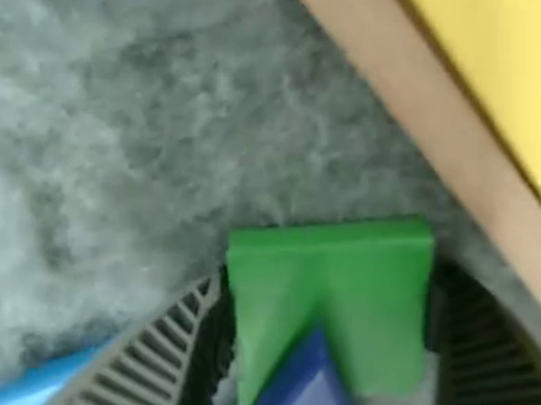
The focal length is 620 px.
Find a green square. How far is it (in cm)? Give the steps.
Location: (338, 316)
Edges: (236, 319), (424, 305)
Span in pixels = √((424 - 236)² + (319 - 305)²) = 189 px
Physical span ≈ 3.4 cm
Distance from the camera = focal length · physical span / span in pixels = 620 · 3.4 / 189 = 11.2 cm
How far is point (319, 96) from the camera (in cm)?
10.1
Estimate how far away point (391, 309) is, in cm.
11.1
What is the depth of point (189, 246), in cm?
11.3
